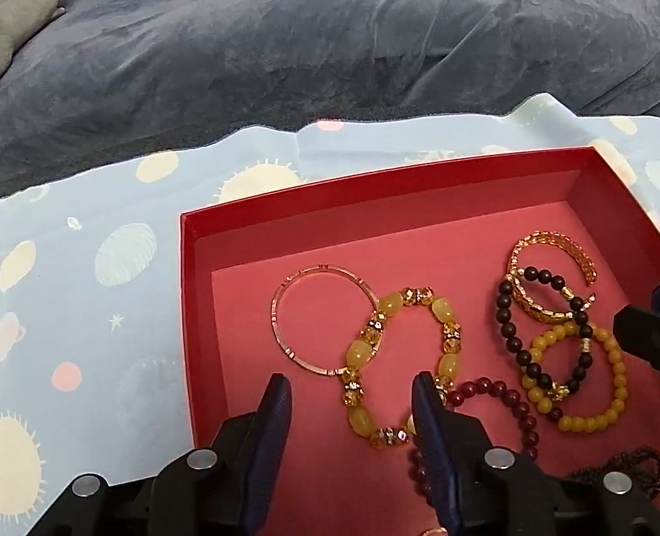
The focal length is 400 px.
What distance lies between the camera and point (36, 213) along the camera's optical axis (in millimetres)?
262

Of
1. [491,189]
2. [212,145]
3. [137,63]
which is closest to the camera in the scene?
[491,189]

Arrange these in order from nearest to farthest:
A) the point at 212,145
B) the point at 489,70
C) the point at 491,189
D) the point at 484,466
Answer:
the point at 484,466
the point at 491,189
the point at 212,145
the point at 489,70

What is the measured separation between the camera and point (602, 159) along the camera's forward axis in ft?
0.642

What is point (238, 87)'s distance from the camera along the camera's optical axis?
0.636 m

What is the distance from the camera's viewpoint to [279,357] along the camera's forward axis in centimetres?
19.1

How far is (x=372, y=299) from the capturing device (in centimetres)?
20.4

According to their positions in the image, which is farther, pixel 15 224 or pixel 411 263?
pixel 15 224

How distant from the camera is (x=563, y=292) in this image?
187 mm

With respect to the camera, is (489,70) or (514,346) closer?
(514,346)

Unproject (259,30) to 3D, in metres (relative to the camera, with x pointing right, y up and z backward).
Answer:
(-0.123, 0.398, -0.584)

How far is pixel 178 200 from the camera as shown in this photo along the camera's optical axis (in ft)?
0.838

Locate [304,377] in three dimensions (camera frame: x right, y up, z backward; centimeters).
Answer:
(-1.2, -5.1, -18.5)

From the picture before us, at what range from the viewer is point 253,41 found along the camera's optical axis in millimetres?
591

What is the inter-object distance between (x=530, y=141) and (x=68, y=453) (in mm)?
373

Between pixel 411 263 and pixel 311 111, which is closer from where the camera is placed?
pixel 411 263

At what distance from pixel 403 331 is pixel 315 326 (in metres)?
0.044

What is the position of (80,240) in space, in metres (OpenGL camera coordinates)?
(-0.174, 0.020, -0.241)

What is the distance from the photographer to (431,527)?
0.468 ft

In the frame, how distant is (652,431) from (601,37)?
0.855m

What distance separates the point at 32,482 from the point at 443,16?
80.7cm

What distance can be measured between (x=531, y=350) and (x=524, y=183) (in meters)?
0.100

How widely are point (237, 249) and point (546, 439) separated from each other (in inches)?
7.24
